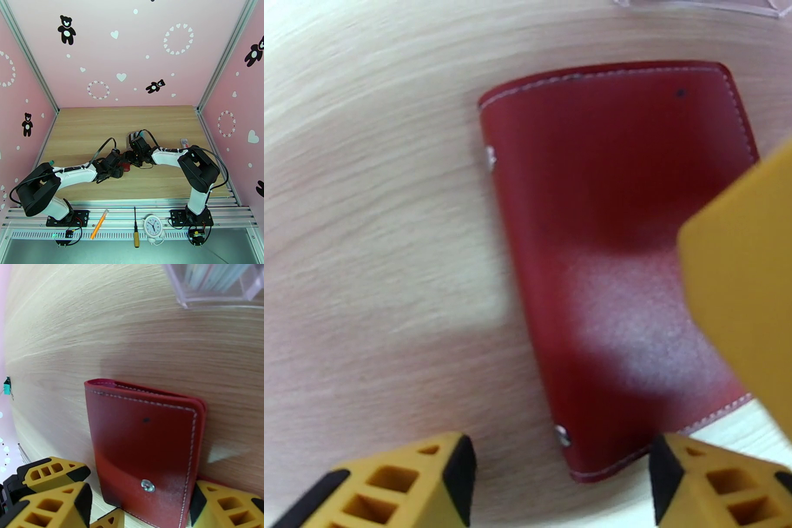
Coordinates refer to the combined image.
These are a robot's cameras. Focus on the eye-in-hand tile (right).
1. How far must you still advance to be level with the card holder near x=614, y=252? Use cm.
Roughly 2.0 cm ahead of the tips.
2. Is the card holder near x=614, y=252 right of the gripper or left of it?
That's right.
